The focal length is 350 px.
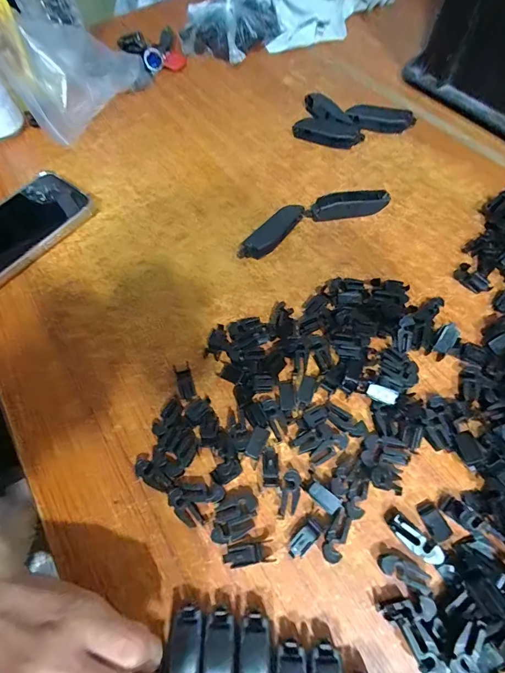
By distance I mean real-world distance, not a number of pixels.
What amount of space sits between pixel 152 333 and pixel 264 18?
488 mm

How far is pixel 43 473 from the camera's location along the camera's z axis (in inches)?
9.50

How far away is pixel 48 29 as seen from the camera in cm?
38.5

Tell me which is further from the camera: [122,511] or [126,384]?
[126,384]

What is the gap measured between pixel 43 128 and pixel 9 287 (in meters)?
0.218

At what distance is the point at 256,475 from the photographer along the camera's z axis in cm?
23.1

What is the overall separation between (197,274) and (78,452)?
0.551 feet

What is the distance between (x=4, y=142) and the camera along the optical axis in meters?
0.402

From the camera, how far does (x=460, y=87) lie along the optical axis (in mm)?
393

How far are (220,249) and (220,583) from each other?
0.833ft

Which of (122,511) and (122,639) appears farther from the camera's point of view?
(122,511)

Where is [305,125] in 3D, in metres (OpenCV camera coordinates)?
(0.059, -0.237, 0.395)

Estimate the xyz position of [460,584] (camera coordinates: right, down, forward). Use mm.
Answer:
(114, 137, 194)

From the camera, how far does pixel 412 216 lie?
0.334 metres

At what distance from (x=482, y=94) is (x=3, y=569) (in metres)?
0.568

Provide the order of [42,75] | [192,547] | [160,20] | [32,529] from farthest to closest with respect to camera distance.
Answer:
[160,20], [42,75], [32,529], [192,547]

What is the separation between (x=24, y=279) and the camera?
0.318 m

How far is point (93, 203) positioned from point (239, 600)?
34.2 cm

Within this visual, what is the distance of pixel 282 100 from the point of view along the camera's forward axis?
0.432 m

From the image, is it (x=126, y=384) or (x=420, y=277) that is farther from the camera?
(x=420, y=277)

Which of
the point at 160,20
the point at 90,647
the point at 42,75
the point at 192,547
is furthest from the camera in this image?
the point at 160,20

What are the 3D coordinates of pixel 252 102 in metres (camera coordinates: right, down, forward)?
(0.000, -0.285, 0.430)

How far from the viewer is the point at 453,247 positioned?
31.3cm
